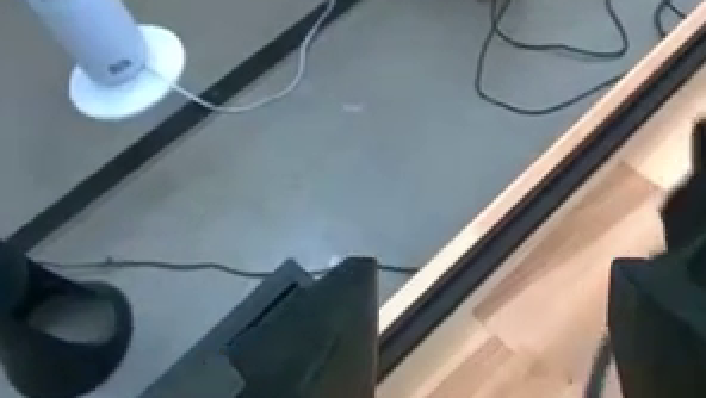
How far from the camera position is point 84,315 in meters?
1.580

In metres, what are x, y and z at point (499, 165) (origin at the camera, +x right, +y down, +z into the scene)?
(0.311, -0.071, 1.602)

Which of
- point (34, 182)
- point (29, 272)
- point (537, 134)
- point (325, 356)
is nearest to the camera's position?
point (325, 356)

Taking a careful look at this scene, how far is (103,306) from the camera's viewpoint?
5.252 ft

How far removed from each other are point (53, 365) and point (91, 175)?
501mm

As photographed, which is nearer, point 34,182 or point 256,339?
point 256,339

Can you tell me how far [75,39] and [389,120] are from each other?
737 mm

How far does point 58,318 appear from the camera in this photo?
1.556 meters

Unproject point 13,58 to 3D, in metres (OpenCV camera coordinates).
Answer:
(-0.904, -0.381, 2.139)

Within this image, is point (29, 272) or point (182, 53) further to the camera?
point (182, 53)

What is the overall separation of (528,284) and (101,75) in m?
1.561

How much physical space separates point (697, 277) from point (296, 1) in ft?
5.900

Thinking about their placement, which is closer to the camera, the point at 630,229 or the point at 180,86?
the point at 630,229

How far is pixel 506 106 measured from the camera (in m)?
1.671

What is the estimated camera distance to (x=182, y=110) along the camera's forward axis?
189.4 cm

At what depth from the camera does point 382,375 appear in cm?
55.4

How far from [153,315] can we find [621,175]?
1.229 metres

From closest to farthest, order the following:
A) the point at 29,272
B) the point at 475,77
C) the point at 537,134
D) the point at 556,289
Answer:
1. the point at 556,289
2. the point at 29,272
3. the point at 537,134
4. the point at 475,77

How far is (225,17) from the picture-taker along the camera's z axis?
6.632ft

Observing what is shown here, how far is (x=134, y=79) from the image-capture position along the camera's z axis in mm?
1932

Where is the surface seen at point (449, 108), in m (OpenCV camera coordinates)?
(0.219, -0.203, 1.708)

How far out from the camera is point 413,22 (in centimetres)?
186.4
